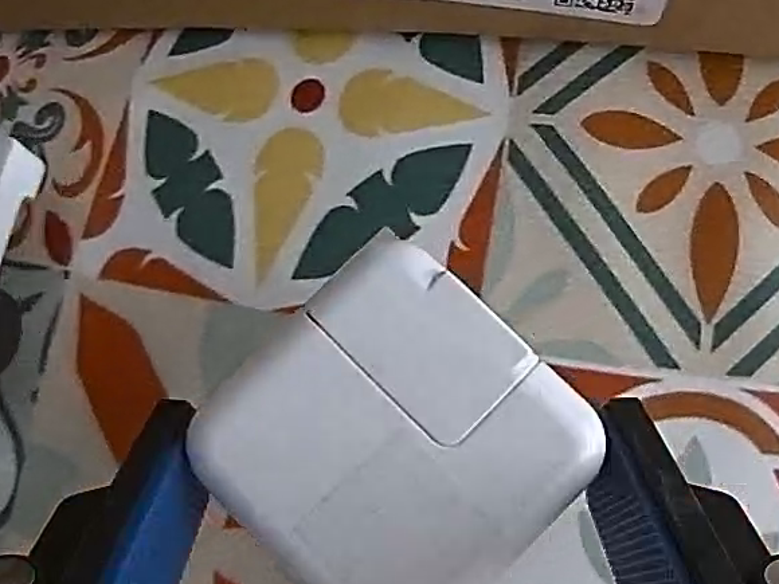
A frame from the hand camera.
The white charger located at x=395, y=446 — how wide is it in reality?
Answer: around 4.3 centimeters
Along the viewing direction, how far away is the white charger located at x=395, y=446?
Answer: around 10.2 centimeters
